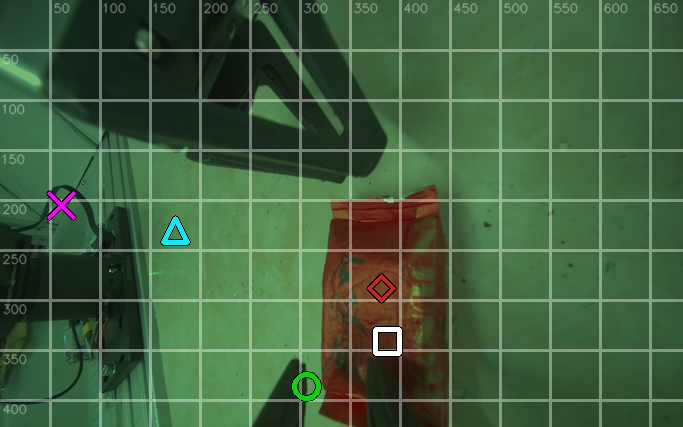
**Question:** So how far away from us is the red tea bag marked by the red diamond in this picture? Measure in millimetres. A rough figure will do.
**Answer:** 92 millimeters

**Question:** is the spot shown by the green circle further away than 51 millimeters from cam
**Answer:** Yes

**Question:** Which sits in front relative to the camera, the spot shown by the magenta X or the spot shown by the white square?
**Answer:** The spot shown by the white square

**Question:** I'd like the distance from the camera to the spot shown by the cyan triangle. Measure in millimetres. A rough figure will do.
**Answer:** 244 millimeters

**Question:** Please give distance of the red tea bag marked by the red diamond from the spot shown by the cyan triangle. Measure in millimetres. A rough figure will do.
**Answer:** 237 millimeters

